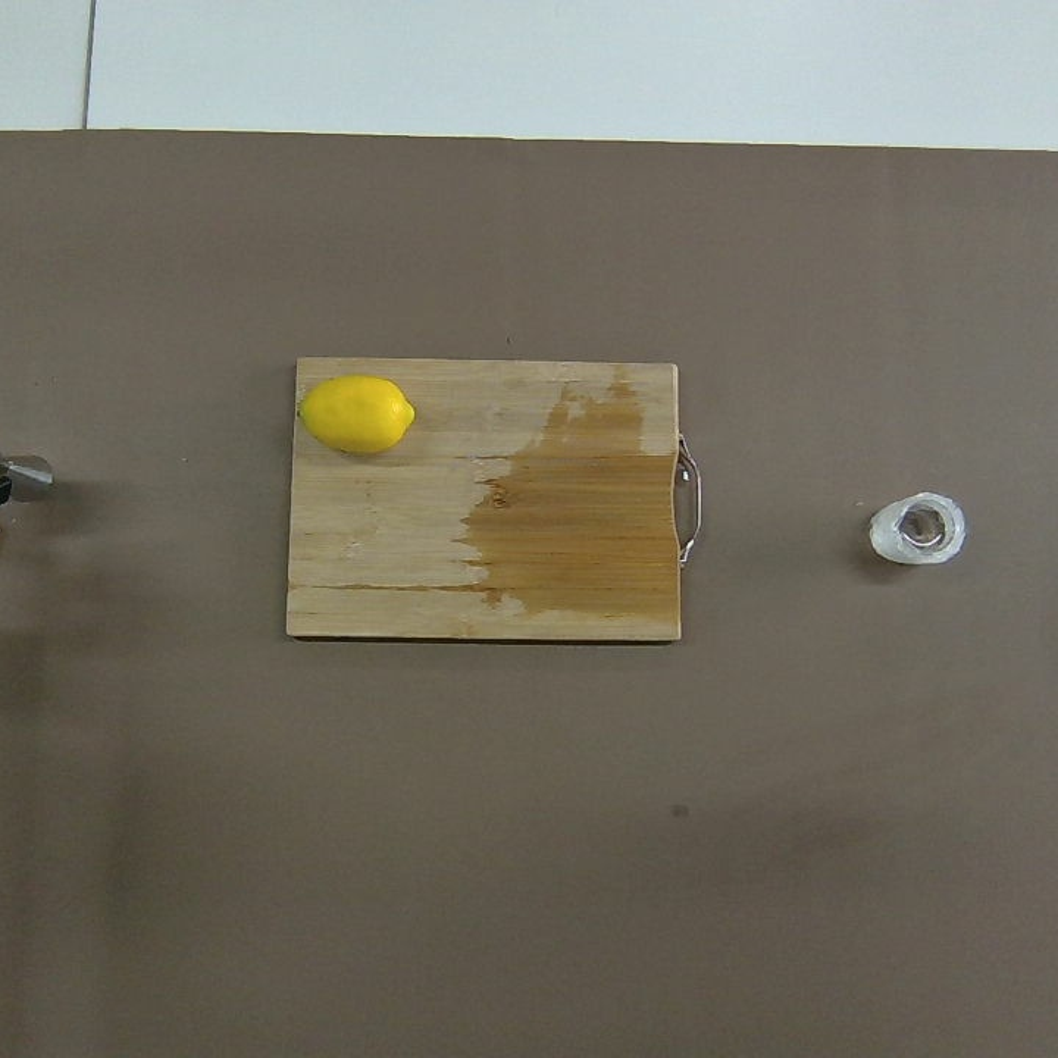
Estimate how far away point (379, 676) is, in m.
0.862
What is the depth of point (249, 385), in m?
0.894
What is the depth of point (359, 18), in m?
0.954
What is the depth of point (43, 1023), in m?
0.813
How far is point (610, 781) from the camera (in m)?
0.855
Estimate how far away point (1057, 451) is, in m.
0.895
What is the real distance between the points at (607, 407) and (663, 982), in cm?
48.5
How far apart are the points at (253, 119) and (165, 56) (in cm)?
10.4
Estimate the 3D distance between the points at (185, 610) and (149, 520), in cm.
8.8
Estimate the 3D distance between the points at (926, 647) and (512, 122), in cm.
60.2
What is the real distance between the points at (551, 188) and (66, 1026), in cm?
82.7
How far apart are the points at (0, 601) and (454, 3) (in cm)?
68.9
